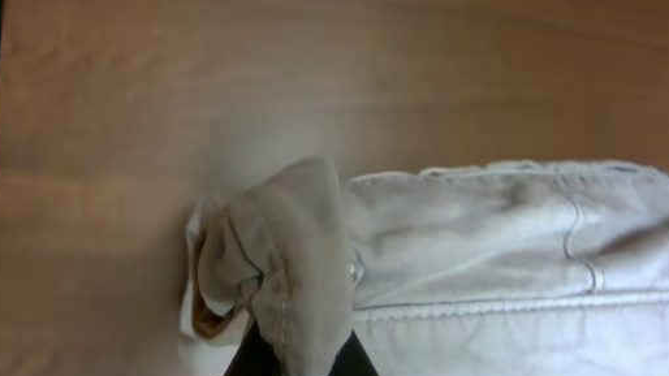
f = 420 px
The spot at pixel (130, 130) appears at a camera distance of 39 cm.
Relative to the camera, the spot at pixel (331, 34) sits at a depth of 44 cm.
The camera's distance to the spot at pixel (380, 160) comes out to 45 cm.
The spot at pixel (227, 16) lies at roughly 42 cm from the camera.
